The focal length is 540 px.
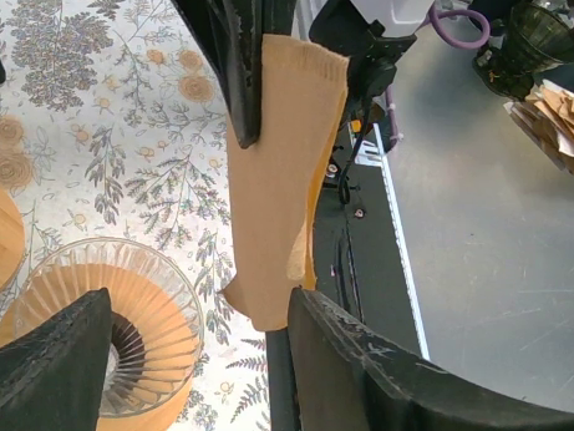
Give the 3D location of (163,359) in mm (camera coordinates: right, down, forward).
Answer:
(-76, 88, 317)

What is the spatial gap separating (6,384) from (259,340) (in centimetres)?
39.5

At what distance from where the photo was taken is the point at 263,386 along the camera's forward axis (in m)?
0.440

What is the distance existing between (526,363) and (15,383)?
0.582 metres

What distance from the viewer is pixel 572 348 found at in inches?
23.94

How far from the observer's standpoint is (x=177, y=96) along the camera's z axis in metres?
0.558

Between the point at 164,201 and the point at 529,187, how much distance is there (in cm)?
47.1

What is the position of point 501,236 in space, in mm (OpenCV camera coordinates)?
(240, 24, 650)

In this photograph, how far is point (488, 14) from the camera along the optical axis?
82.2 centimetres

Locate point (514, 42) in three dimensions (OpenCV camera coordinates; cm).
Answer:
(29.8, -22.8, 76.7)

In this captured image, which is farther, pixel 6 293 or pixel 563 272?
pixel 563 272

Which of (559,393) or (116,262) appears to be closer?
(116,262)

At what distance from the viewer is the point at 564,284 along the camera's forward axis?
0.653m

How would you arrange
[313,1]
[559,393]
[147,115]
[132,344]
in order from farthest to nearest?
1. [313,1]
2. [559,393]
3. [147,115]
4. [132,344]

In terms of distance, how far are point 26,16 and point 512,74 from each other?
62.5 centimetres

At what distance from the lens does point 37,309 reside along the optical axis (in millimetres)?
302

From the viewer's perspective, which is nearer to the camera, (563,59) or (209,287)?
(209,287)

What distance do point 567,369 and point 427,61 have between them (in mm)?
421

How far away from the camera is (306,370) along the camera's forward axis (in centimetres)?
12.5

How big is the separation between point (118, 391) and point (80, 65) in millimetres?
358

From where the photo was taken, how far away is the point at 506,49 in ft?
2.557

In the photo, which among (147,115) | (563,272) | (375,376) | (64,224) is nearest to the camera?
(375,376)

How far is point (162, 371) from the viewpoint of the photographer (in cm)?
31.3
